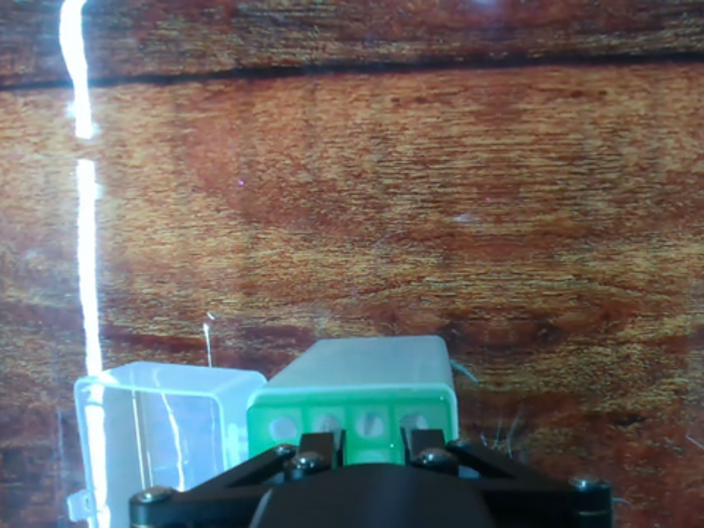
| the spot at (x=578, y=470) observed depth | 394 mm |
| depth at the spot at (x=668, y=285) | 380 mm |
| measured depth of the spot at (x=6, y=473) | 429 mm |
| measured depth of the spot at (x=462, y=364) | 395 mm |
